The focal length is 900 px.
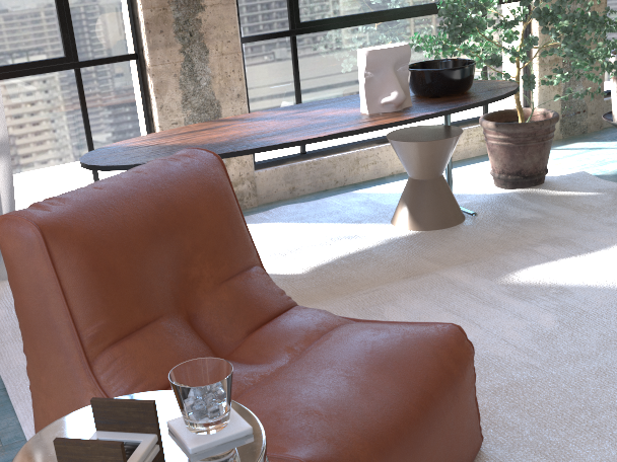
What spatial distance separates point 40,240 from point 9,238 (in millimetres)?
79

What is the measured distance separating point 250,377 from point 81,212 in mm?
523

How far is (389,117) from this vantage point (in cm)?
367

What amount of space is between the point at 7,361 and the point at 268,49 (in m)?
2.16

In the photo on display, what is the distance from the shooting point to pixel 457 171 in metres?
4.83

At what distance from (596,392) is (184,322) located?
3.83ft

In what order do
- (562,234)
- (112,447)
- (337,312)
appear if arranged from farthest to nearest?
1. (562,234)
2. (337,312)
3. (112,447)

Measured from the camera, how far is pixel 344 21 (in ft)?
15.2

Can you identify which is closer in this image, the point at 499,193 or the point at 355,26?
the point at 499,193

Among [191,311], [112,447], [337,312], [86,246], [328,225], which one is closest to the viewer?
[112,447]

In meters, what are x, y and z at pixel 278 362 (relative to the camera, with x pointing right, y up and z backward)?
(-0.07, -0.30, -2.06)

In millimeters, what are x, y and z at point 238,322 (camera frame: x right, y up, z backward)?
(-170, -225, -2189)

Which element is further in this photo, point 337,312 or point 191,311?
point 337,312

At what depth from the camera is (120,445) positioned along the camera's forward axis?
1.09 metres

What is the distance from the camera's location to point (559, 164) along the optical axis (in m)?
4.81

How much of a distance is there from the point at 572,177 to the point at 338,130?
153 centimetres

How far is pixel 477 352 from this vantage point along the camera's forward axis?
9.11ft

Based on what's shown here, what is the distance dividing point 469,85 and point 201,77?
1239mm

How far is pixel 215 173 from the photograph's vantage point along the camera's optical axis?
231 centimetres

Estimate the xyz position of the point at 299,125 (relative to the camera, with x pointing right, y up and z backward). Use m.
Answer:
(-0.04, 0.43, -3.69)

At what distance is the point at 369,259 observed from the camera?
143 inches

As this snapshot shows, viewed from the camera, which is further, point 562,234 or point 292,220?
point 292,220

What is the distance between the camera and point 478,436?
2192mm
